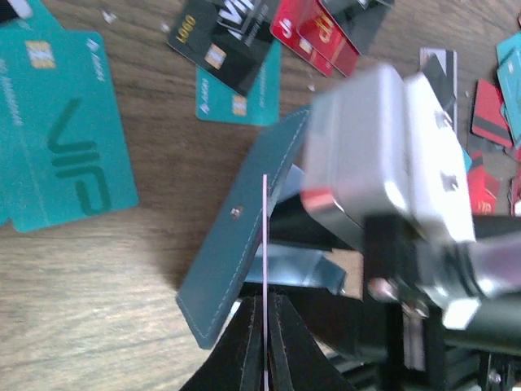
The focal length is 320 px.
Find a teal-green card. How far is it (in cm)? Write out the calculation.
Pixel: (66, 162)
Endpoints: (33, 31), (76, 219)
Size in pixels = sqrt((76 - 33)^2 + (219 - 31)^2) = 193 px
Real size ≈ 8.5 cm
Distance = focal length * real size / size in pixels = 320 * 8.5 / 193 = 14.1 cm
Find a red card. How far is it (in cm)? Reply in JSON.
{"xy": [319, 30], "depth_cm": 21.2}
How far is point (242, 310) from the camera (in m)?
0.08
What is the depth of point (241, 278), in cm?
12.9
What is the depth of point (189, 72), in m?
0.17
